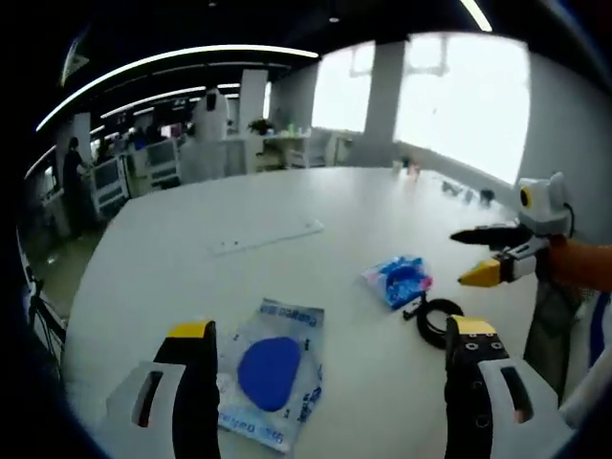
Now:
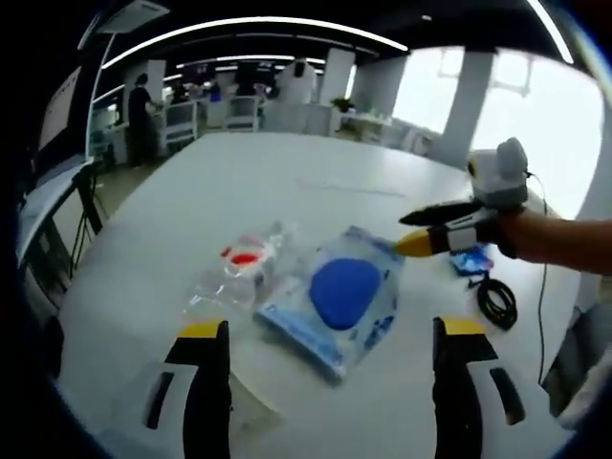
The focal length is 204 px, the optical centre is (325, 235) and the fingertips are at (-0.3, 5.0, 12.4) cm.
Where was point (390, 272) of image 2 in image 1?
[310, 341]
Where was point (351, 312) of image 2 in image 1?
[279, 392]
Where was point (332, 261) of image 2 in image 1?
[252, 346]
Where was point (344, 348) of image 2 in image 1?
[282, 427]
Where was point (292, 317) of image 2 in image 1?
[230, 412]
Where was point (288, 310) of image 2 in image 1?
[225, 406]
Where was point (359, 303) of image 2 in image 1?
[285, 382]
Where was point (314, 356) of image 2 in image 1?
[256, 441]
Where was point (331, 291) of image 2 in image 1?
[257, 377]
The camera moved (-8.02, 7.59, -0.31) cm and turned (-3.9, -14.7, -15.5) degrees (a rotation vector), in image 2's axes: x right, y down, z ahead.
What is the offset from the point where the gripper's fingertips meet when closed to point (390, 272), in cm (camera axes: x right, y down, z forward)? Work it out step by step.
Match in image 1: (310, 341)
Lens distortion: too large to triangulate
Depth: about 27.3 cm
Right of the camera: about 9.1 cm
Down from the camera: about 5.1 cm
From the fingertips = (right, down, depth) - fingertips = (9.1, 5.1, 27.3) - (-0.3, 5.0, 12.4) = (9.4, 0.1, 14.9) cm
Would closing now pinch that exact spot? no
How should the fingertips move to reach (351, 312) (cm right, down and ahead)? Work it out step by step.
Match in image 1: (279, 392)
Lens distortion: too large to triangulate
Depth: about 21.3 cm
Right of the camera: about 2.8 cm
Down from the camera: about 8.4 cm
From the fingertips = (right, down, depth) - fingertips = (2.8, 8.4, 21.3) - (-0.3, 5.0, 12.4) = (3.1, 3.4, 8.9) cm
Would closing now pinch that exact spot? no
